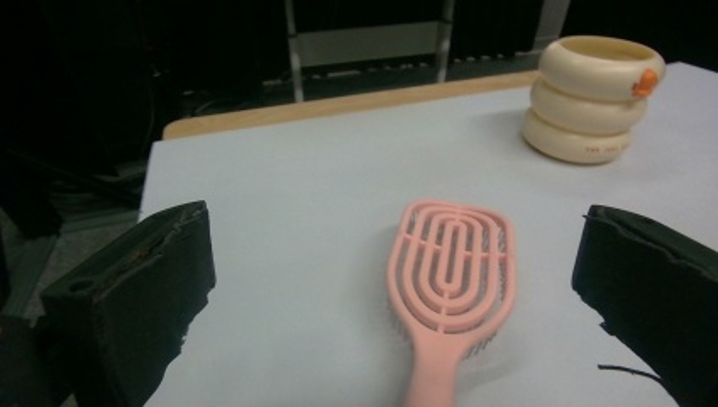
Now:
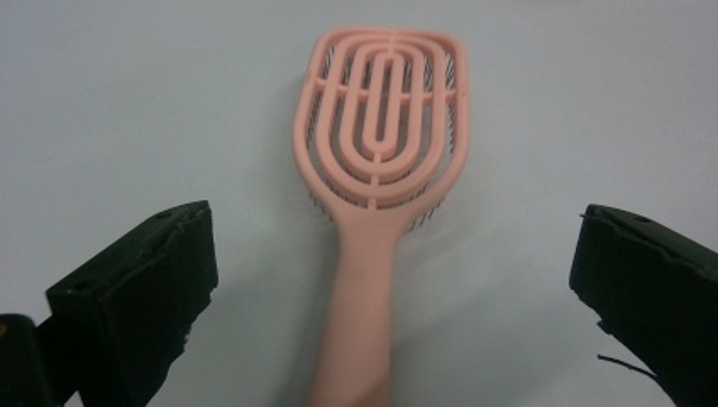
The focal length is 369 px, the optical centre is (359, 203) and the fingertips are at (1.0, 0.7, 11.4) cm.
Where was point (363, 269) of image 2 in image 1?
[433, 377]
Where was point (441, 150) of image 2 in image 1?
[494, 296]
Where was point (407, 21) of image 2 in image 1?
[467, 198]
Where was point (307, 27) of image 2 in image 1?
[392, 195]
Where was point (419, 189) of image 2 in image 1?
[476, 322]
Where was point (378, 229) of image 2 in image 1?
[444, 348]
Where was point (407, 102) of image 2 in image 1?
[469, 258]
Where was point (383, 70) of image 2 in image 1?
[452, 233]
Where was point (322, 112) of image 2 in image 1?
[408, 258]
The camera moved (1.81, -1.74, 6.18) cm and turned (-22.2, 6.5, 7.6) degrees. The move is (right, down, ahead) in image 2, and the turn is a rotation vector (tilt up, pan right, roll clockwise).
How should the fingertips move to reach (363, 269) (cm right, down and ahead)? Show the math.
Same point in image 1: (433, 377)
Lens distortion: small
Corrected for the turn = (433, 377) rotated by (22.2, -6.5, -7.6) degrees = (396, 214)
Parallax in y = 214 - 269 = -55 px
Pixels from centre = 214 - 203 = 11 px
Depth = (focal length * move down - pixels from centre * move ahead) / parallax = (369 * (-1.74) - 11 * 6.18) / (-55) = (-642.06 - 67.98) / (-55) = -710.04 / (-55) = 12.9 cm
Right of the camera = (x - centre x) * depth / focal length = (363 - 359) * 12.9 / 369 = 0.1 cm
Down from the camera = (y - centre y) * depth / focal length = (269 - 203) * 12.9 / 369 = 2.3 cm
Offset = (right, down, depth) - fingertips = (0.1, 2.3, 12.9) - (1.0, 0.7, 11.4) = (-0.9, 1.6, 1.5) cm
If I closed now, would that point be between the fingertips? no
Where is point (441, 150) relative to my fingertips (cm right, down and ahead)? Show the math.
Same point in image 1: (494, 296)
Lens distortion: small, but the parallax is too slight for a reliable depth
Depth by eye ~ 14.8 cm
Right of the camera = (x - centre x) * depth / focal length = (441 - 359) * 14.8 / 369 = 3.3 cm
Down from the camera = (y - centre y) * depth / focal length = (150 - 203) * 14.8 / 369 = -2.1 cm
Offset = (right, down, depth) - fingertips = (3.3, -2.1, 14.8) - (1.0, 0.7, 11.4) = (2.3, -2.8, 3.4) cm
If I closed now, would that point be between the fingertips? no
